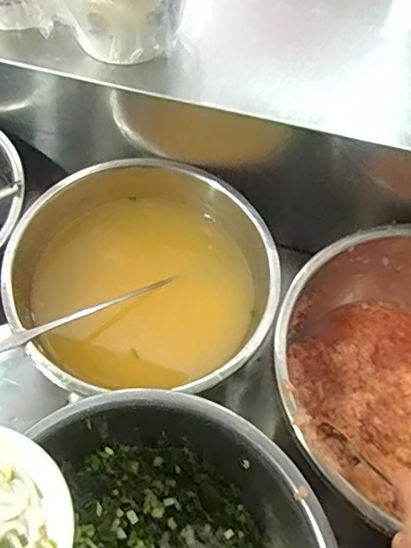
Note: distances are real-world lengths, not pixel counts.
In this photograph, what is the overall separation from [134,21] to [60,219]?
23.3 cm

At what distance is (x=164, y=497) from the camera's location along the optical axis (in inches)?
19.88

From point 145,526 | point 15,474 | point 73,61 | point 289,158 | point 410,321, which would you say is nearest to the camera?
point 15,474

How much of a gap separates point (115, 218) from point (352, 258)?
0.273 metres

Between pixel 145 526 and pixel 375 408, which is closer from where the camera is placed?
pixel 145 526

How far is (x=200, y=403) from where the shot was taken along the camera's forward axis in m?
0.461

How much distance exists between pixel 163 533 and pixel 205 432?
4.02 inches

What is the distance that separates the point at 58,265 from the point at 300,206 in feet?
1.104

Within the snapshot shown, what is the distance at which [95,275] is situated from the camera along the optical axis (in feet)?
2.166

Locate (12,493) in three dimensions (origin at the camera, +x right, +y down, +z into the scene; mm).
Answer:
(-125, 141, 336)

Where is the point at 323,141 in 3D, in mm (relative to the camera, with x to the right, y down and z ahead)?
(147, -169, 690)

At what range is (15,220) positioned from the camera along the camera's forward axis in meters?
0.553

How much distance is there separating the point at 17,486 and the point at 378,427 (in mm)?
379

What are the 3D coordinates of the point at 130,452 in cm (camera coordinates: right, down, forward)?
(-7.4, 17.1, 51.3)

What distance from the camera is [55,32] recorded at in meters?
0.571

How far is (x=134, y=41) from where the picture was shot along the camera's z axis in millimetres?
508

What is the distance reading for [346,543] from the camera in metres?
0.646

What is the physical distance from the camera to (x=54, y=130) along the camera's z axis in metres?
0.695

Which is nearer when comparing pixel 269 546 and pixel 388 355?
pixel 269 546

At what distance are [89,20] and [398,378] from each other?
47.9cm

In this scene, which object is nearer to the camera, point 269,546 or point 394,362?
point 269,546

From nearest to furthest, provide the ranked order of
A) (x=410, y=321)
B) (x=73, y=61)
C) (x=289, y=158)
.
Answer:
(x=73, y=61), (x=410, y=321), (x=289, y=158)

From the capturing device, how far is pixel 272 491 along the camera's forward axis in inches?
20.44
